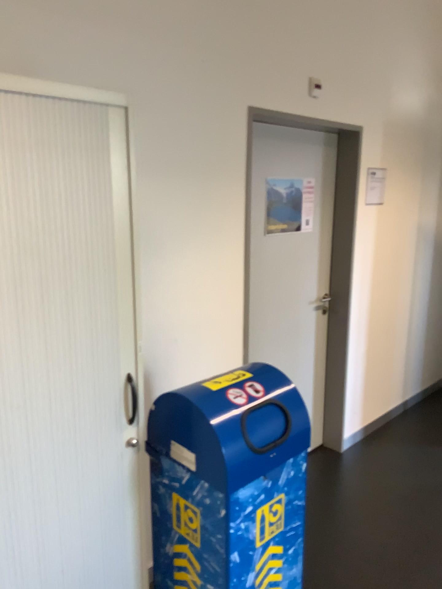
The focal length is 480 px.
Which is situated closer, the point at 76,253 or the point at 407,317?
the point at 76,253

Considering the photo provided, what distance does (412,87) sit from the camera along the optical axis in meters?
3.15

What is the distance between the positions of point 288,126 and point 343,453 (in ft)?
6.74

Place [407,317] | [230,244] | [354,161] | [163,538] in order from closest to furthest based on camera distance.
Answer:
[163,538], [230,244], [354,161], [407,317]

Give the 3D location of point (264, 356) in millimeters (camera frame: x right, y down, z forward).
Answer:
(250, 384, 2705)

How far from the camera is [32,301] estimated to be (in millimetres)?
1118

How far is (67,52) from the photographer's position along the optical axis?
151cm

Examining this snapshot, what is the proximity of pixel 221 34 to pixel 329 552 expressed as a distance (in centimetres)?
232

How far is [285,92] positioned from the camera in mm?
2283

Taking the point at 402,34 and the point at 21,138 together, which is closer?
the point at 21,138

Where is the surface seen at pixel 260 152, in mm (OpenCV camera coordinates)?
(198, -674, 2395)

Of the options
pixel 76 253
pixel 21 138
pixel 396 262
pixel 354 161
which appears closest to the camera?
pixel 21 138

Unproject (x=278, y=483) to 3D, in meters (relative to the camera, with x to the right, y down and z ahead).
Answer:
(0.18, 0.60, 1.49)

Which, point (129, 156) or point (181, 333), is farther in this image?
point (181, 333)

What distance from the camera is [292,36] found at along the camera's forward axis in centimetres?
226

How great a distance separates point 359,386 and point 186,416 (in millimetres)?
2158

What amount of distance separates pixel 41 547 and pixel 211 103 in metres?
1.65

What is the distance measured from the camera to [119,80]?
1651 mm

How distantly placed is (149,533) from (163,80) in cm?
157

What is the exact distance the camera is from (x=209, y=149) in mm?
1998

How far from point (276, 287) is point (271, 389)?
1.21 metres

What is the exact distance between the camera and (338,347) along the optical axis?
122 inches

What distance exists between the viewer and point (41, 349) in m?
1.15
